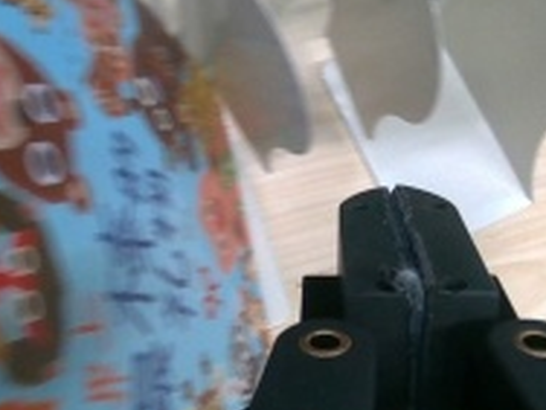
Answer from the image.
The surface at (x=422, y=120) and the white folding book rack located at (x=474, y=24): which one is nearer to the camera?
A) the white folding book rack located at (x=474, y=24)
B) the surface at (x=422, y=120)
B) the surface at (x=422, y=120)
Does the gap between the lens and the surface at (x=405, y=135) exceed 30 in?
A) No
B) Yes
A) No
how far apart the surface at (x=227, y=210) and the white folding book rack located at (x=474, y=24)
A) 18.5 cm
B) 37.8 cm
A) 18.5 cm
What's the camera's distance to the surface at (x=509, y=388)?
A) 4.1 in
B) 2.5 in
B) 2.5 in
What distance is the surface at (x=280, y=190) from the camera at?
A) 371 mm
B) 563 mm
A) 371 mm
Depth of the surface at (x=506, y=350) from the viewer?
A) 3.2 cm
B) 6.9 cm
B) 6.9 cm
